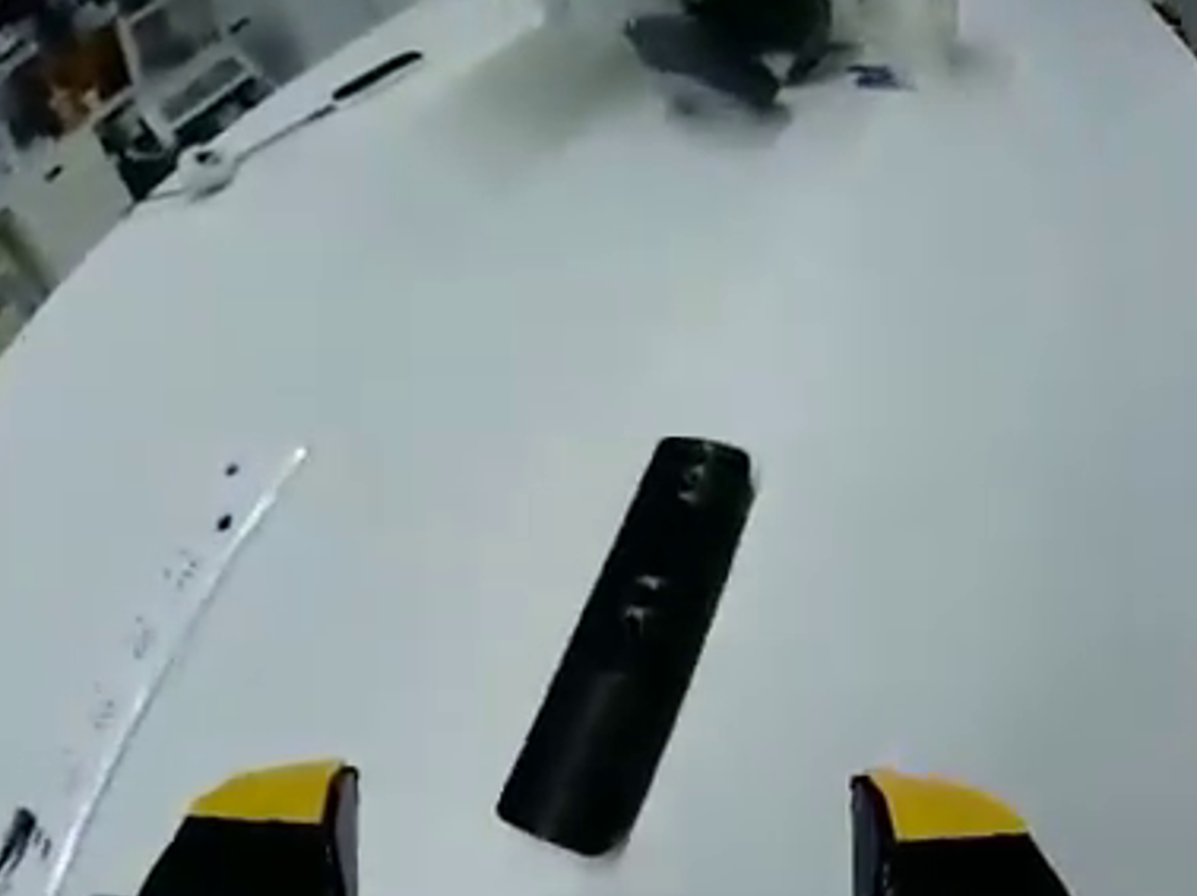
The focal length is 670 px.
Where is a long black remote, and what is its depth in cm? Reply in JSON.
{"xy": [574, 789], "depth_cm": 18.4}
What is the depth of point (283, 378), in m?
0.353
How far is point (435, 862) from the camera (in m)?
0.186
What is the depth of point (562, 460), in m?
0.278
